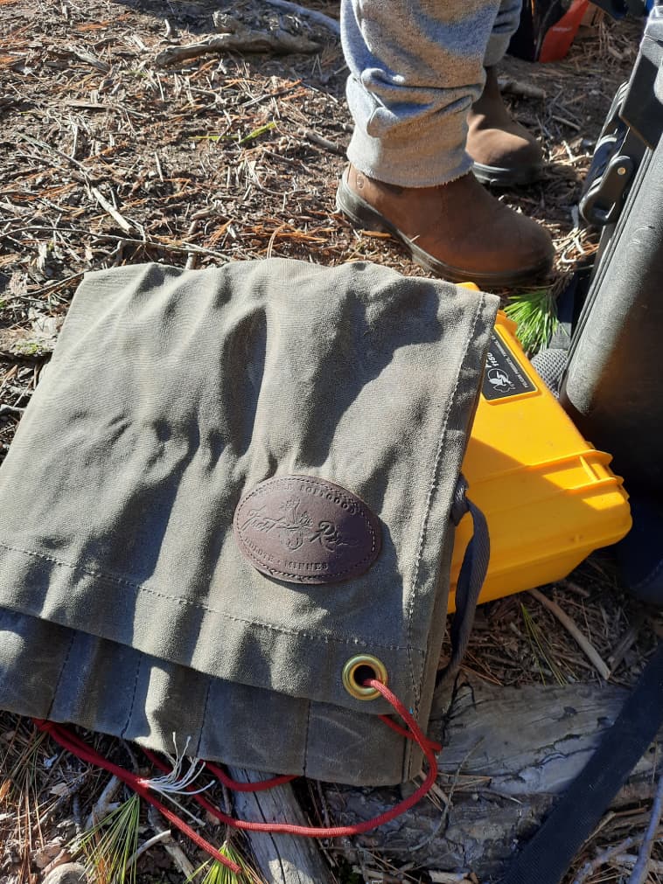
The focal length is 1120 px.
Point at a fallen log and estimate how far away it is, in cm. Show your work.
Pixel: (238, 44)
Opposite edges: (157, 56), (317, 44)
Apparent size = √((317 - 157)² + (56 - 44)²) = 160 px
Real size ≈ 23.5 cm
Distance from the camera = focal length · real size / apparent size = 1120 · 23.5 / 160 = 164.5 cm
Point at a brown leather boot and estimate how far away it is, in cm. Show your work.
Pixel: (450, 229)
Opposite edges: (338, 190), (550, 262)
Apparent size = √((550 - 338)² + (262 - 190)²) = 224 px
Real size ≈ 26.2 cm
Distance from the camera = focal length · real size / apparent size = 1120 · 26.2 / 224 = 131.0 cm
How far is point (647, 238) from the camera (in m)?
0.926
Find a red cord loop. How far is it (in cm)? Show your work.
Pixel: (275, 782)
Opposite edges: (42, 728), (434, 782)
Apparent size = √((434 - 42)² + (782 - 728)²) = 396 px
Real size ≈ 31.2 cm
Distance from the camera = focal length · real size / apparent size = 1120 · 31.2 / 396 = 88.2 cm
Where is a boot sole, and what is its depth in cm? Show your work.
Pixel: (421, 255)
Opposite edges: (336, 205), (530, 280)
Apparent size = √((530 - 336)² + (280 - 205)²) = 208 px
Real size ≈ 25.0 cm
Distance from the camera = focal length · real size / apparent size = 1120 · 25.0 / 208 = 134.6 cm
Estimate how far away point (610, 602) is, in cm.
104.2
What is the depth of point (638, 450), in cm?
103.3
